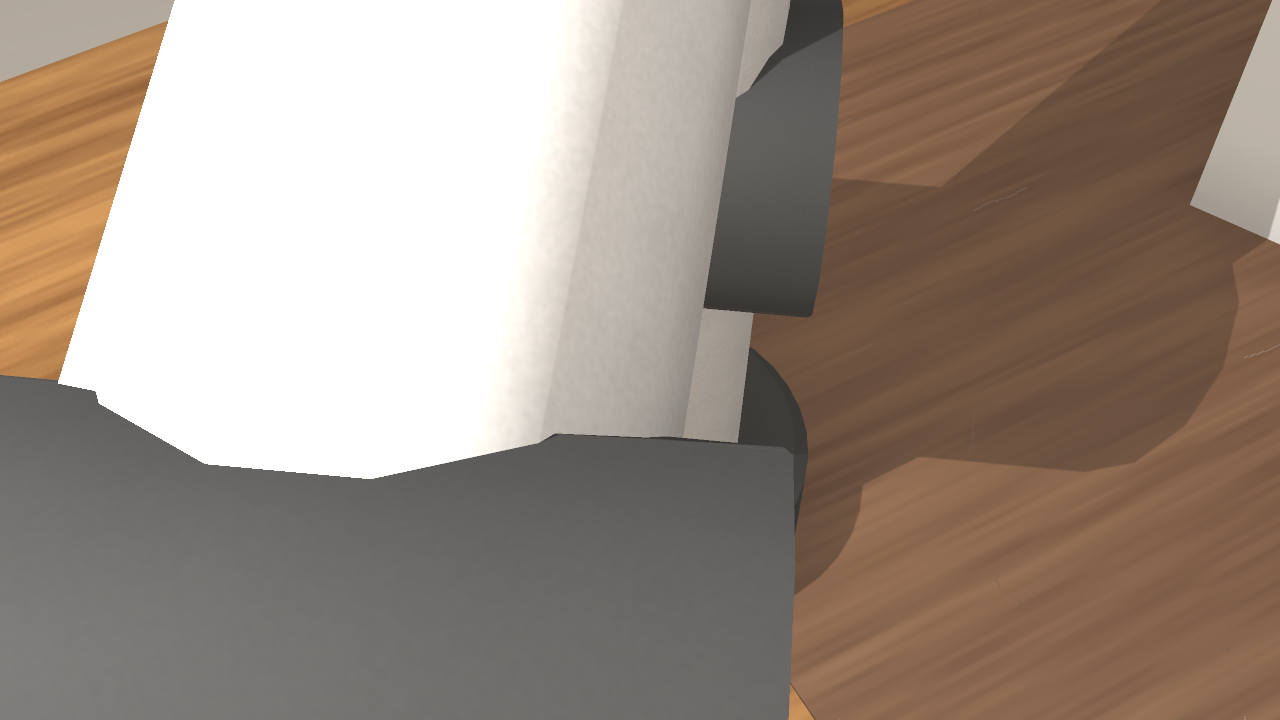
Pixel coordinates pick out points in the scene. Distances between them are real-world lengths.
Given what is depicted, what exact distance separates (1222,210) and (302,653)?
0.495m

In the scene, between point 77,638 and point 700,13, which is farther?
point 700,13

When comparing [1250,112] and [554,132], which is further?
[1250,112]

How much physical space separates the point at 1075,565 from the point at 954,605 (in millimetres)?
37

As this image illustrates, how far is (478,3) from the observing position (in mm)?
136

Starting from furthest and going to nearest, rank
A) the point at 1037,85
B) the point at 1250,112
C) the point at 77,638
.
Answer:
the point at 1037,85 → the point at 1250,112 → the point at 77,638

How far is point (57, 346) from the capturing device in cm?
51.1

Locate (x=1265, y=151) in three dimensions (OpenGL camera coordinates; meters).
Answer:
(0.194, 0.065, -0.528)

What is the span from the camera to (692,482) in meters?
0.124

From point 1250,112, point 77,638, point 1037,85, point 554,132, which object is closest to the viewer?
point 77,638

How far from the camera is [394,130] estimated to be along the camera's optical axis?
0.132 metres

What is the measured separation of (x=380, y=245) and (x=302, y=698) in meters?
0.036

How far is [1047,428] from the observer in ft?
1.642

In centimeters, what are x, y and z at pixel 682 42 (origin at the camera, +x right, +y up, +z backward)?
(0.4, 2.8, -14.9)

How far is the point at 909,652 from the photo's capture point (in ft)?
1.486

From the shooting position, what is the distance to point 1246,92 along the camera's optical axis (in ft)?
1.698

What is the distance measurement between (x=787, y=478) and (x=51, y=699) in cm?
5.3

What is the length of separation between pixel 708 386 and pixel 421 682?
0.296 meters

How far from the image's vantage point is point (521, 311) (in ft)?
0.427

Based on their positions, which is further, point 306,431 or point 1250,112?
point 1250,112

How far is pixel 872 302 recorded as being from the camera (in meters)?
0.529

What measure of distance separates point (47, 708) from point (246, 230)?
0.040 meters

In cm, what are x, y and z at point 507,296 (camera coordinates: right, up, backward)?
(-1.0, 0.5, -13.0)
